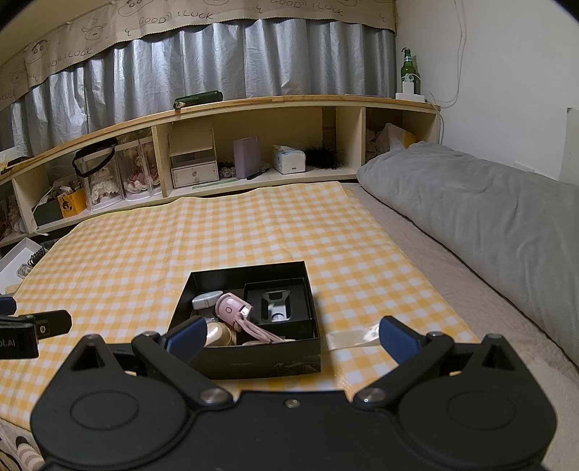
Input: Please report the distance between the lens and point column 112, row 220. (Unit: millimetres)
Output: 735 millimetres
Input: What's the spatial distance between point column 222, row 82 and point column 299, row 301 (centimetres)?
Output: 97.4 centimetres
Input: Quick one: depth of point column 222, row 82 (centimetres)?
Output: 92.1 centimetres
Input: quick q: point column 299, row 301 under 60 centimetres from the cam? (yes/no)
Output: Yes
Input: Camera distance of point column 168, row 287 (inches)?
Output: 19.6 inches
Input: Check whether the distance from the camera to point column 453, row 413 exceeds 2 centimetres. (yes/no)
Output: Yes
